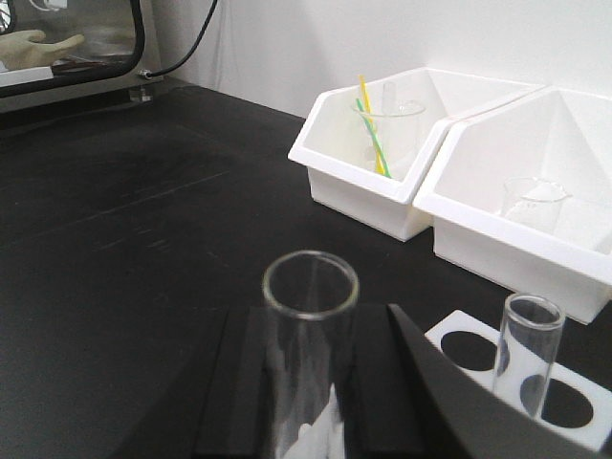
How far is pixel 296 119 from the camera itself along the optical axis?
0.832m

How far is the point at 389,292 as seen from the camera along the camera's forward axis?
40.5 cm

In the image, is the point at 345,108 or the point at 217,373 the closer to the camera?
the point at 217,373

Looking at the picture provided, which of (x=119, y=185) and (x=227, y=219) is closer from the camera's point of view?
(x=227, y=219)

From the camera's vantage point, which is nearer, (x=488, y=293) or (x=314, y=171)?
(x=488, y=293)

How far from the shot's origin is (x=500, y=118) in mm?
438

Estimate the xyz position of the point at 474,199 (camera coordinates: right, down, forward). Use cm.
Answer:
(15.3, -1.4, 43.1)

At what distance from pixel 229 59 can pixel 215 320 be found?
908 mm

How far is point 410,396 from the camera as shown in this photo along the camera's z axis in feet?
0.271

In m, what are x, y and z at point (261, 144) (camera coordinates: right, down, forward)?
(-0.069, -0.108, 0.732)

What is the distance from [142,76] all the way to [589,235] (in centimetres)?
78.5

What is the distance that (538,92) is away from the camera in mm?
500

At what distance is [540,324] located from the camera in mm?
215

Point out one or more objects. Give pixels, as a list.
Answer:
- clear glass test tube [307, 383]

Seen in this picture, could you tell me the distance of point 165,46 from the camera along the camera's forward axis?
1.066 meters

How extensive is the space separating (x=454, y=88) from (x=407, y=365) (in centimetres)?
57.0

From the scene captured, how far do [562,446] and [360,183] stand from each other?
0.381 metres

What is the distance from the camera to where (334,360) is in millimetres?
91
